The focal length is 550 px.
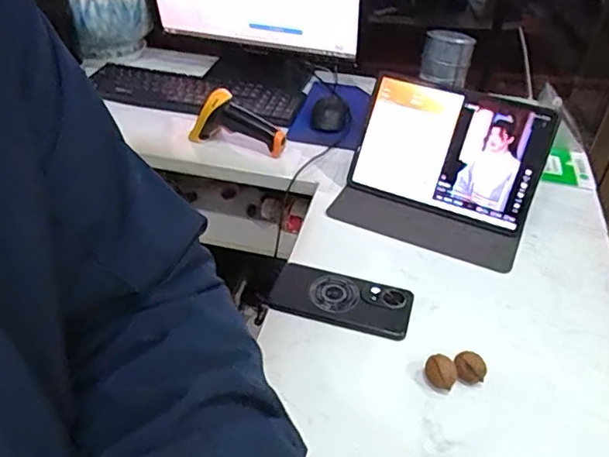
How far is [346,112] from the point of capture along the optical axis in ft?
3.262

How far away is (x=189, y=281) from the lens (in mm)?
297

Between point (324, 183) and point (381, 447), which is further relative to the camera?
point (324, 183)

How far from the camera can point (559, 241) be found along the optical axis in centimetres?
76.0

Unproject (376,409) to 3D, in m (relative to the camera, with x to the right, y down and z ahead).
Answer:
(0.072, 0.181, 0.554)

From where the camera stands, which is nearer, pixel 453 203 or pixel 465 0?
pixel 453 203

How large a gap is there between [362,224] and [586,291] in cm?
29.6

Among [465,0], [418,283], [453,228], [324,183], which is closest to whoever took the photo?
[418,283]

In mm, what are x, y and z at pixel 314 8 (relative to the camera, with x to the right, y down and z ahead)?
(19, -399, 1001)

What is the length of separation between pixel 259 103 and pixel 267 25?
0.480ft

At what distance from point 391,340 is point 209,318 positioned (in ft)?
1.226

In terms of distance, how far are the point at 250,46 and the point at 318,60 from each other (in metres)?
0.154

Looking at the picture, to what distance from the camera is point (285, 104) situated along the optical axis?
3.295ft

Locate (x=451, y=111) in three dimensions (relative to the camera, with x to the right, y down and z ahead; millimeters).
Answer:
(207, -164, 778)

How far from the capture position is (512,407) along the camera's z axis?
22.18 inches

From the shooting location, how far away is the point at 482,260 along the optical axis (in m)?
0.730

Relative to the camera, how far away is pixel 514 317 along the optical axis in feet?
2.149

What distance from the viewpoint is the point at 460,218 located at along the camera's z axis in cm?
78.5

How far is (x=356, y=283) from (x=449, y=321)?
118 millimetres

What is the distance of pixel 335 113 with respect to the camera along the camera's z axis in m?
0.961

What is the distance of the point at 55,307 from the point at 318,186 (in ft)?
2.081

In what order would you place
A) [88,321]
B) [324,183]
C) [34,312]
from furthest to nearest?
[324,183], [88,321], [34,312]

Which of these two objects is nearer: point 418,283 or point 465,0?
point 418,283
